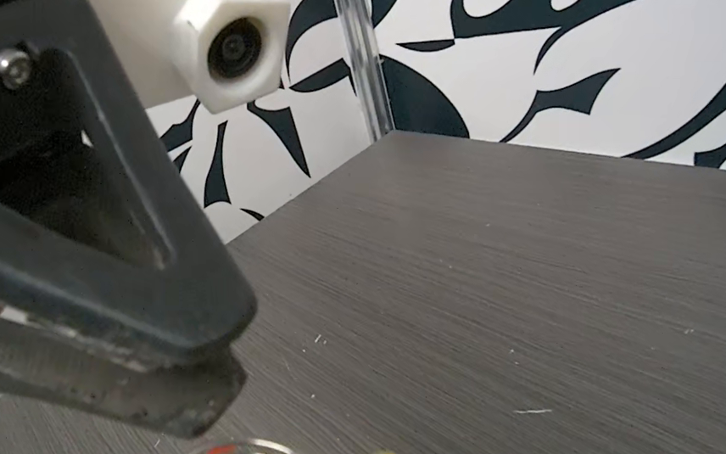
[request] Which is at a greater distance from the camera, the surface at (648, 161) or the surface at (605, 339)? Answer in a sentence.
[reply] The surface at (648, 161) is the more distant one.
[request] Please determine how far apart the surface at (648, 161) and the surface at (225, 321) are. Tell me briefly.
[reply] 0.662 metres or so.
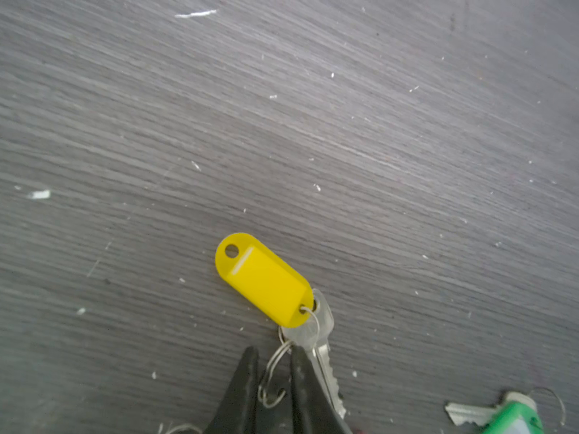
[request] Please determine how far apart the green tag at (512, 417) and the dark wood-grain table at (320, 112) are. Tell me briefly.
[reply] 0.174 metres or so.
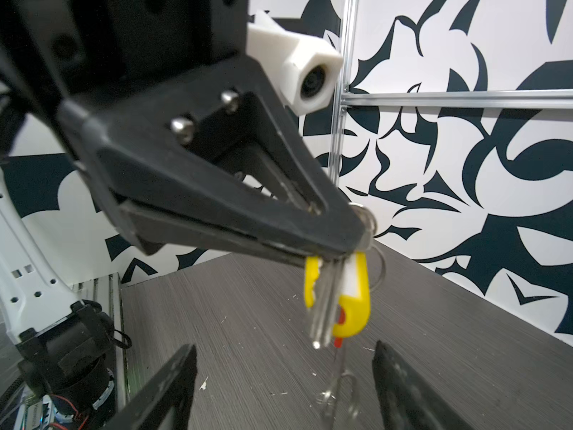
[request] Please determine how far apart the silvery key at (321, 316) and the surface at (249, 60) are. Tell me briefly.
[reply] 0.092 metres or so.
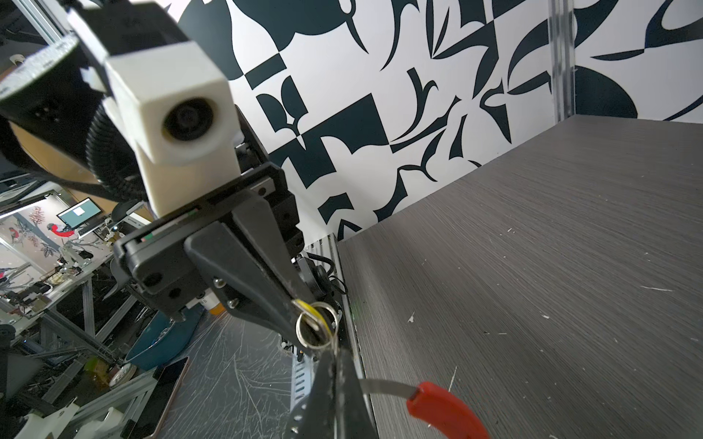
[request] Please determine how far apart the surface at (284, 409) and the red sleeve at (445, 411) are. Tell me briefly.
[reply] 0.376 metres or so.
